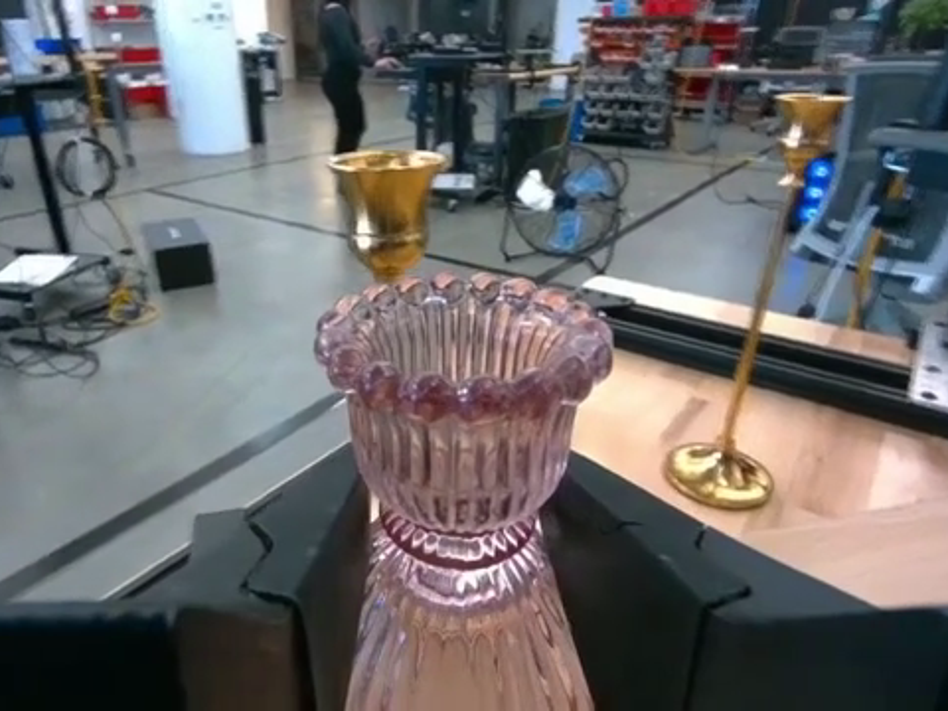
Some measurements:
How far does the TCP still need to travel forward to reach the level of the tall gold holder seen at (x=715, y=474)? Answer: 10.6 in
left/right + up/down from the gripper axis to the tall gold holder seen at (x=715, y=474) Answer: right by 7.7 in and down by 6.2 in
